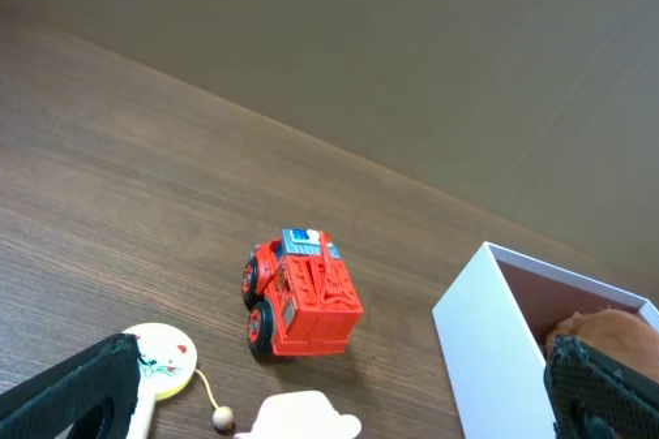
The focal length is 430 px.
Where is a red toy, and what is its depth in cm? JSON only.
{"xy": [299, 291], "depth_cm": 25.9}
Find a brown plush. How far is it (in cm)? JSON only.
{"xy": [610, 330], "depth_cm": 35.7}
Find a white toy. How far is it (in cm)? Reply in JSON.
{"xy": [296, 414], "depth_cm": 22.0}
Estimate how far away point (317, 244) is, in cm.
29.7
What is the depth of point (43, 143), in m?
0.371
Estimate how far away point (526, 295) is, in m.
0.391
